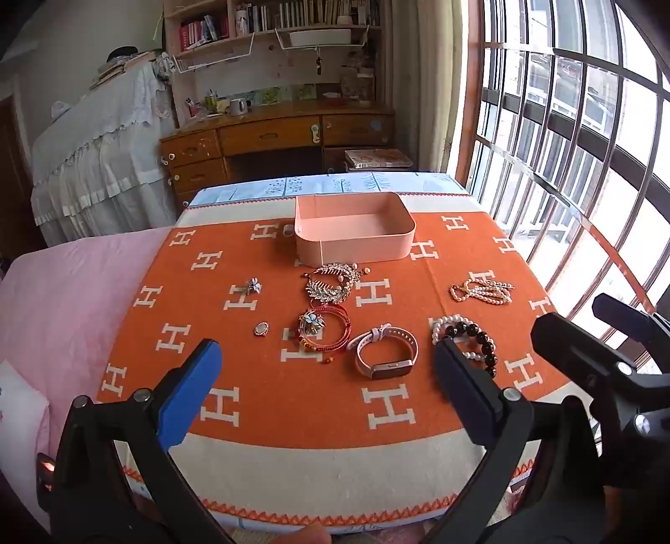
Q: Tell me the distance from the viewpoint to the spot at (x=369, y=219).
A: Looks like 449 millimetres.
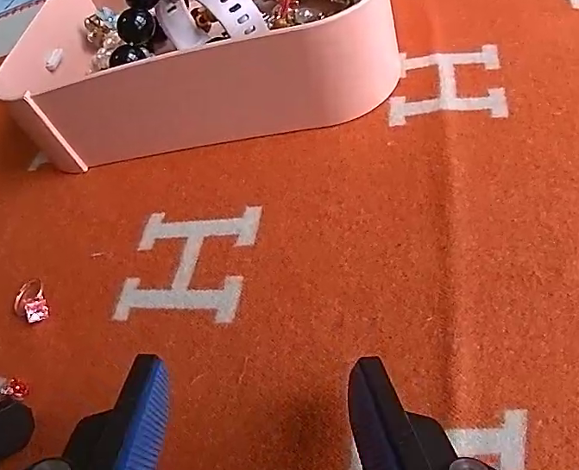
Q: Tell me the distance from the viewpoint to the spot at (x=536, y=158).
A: Looks like 166 millimetres.
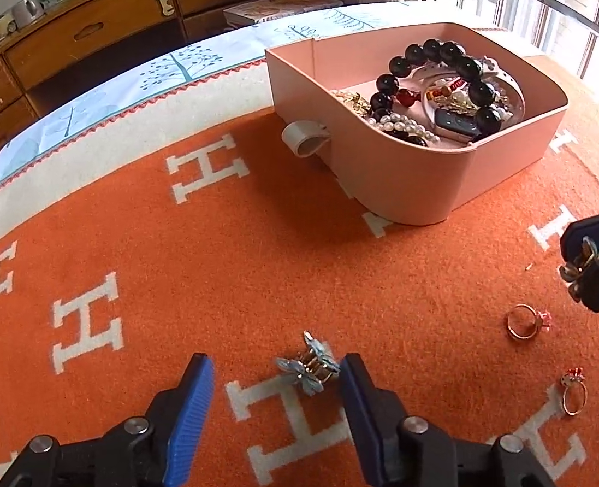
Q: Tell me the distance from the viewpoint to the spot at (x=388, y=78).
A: Looks like 195 millimetres.
